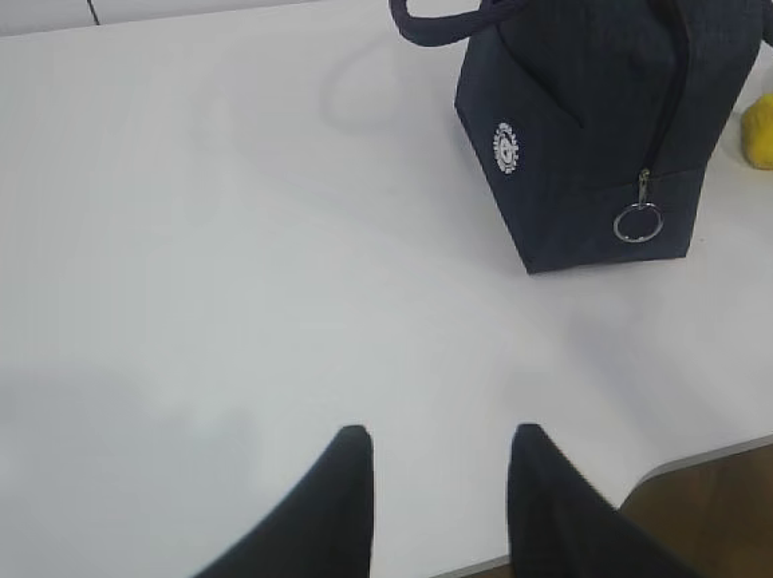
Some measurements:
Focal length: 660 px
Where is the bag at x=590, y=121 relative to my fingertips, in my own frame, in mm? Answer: right: 80 / up: 39 / forward: 257
